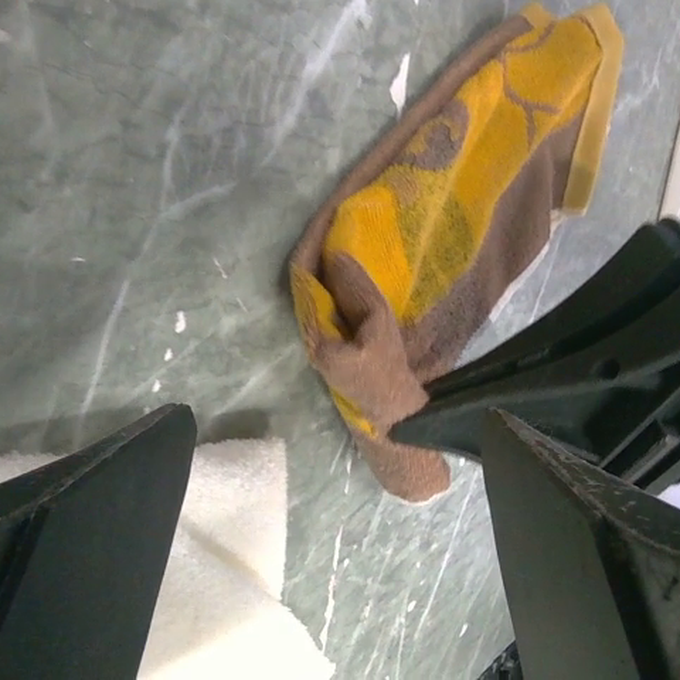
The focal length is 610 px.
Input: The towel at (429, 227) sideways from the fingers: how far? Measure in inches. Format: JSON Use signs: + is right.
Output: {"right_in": 1.4}
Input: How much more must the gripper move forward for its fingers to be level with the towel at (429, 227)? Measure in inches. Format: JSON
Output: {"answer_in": 4.8}
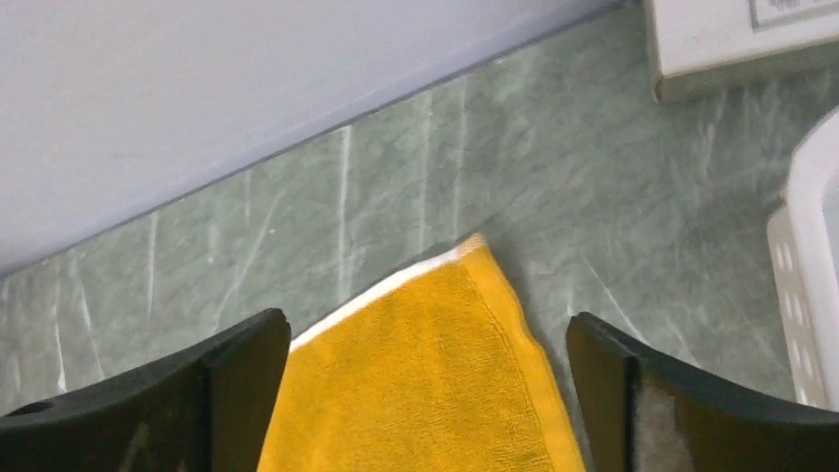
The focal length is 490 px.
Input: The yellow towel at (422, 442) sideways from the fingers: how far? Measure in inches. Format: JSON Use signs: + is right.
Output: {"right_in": -0.2}
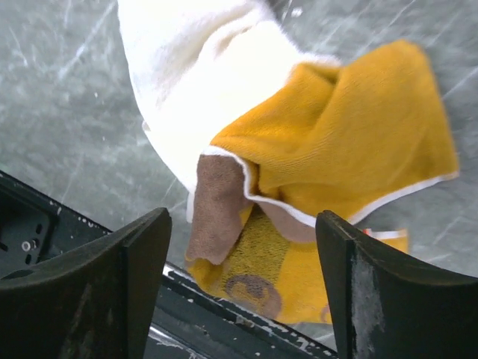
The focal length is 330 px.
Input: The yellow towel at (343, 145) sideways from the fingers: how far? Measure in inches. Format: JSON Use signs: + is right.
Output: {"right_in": 2.3}
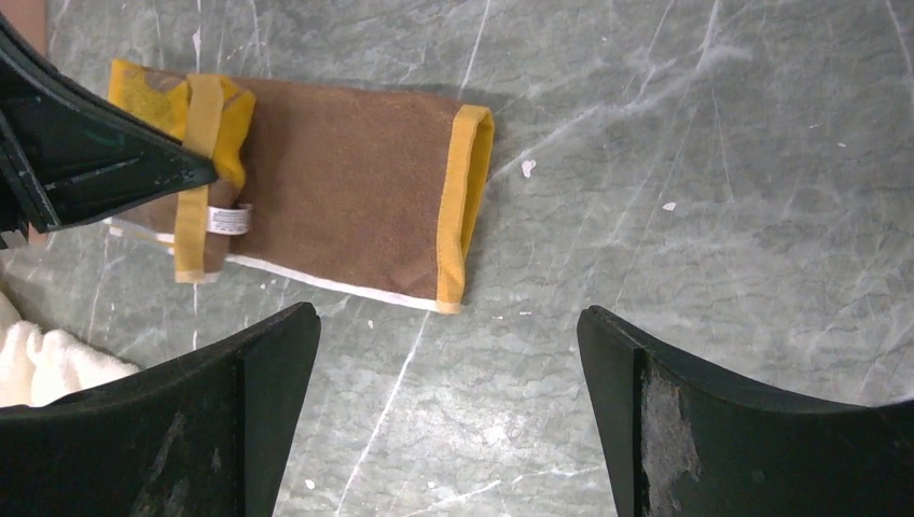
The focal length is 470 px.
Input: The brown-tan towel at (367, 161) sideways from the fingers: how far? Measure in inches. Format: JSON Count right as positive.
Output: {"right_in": -2.2}
